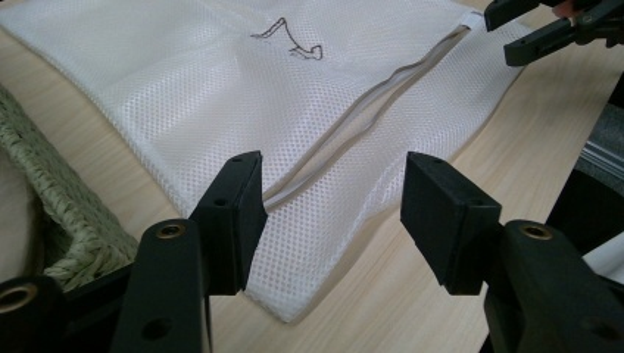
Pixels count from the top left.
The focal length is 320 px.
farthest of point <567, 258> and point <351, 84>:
point <351, 84>
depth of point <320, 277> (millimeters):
202
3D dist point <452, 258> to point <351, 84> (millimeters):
222
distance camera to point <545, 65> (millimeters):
333
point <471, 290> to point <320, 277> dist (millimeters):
130
